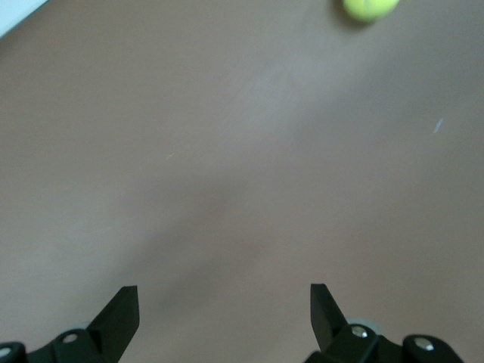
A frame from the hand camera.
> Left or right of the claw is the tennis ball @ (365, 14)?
right
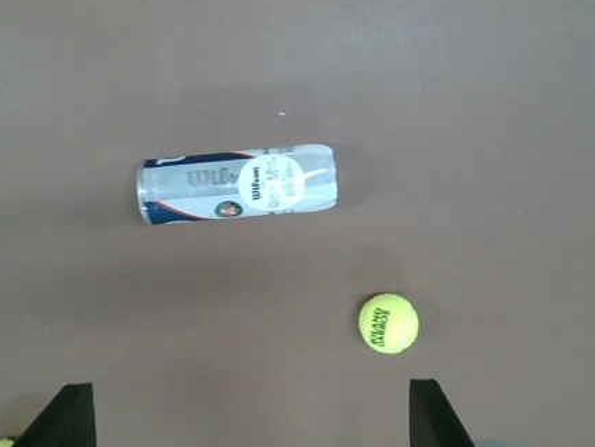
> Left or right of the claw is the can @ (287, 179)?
right
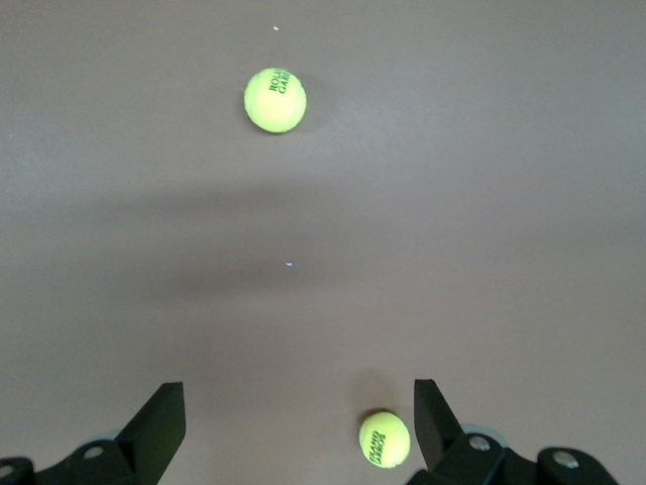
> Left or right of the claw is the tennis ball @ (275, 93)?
left
